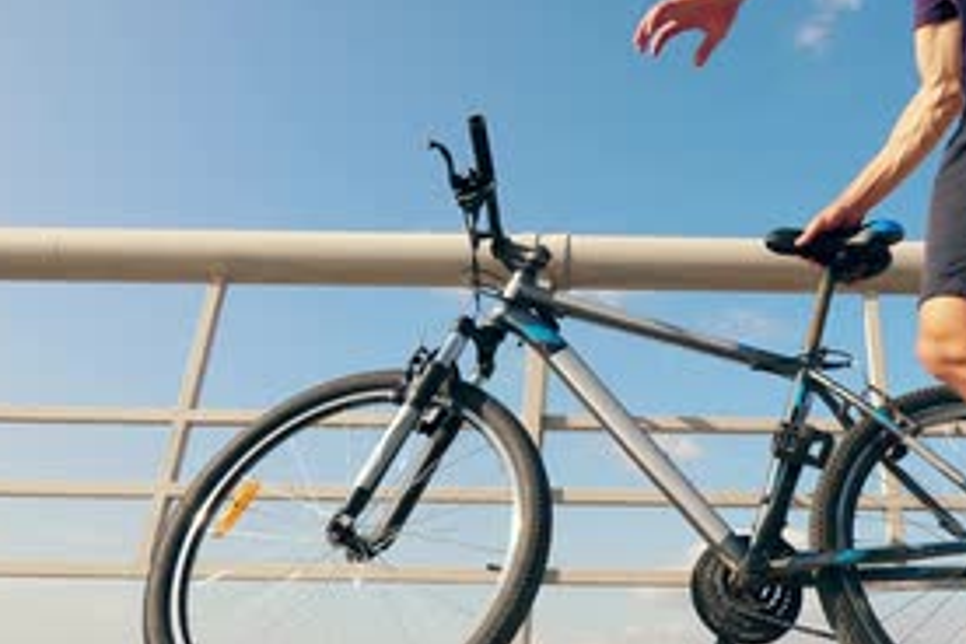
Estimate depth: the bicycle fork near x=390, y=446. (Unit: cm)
About 196.3 cm
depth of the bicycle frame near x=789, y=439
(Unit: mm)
About 1951 mm
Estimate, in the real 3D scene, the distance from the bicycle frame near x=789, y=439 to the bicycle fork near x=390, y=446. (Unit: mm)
About 681 mm
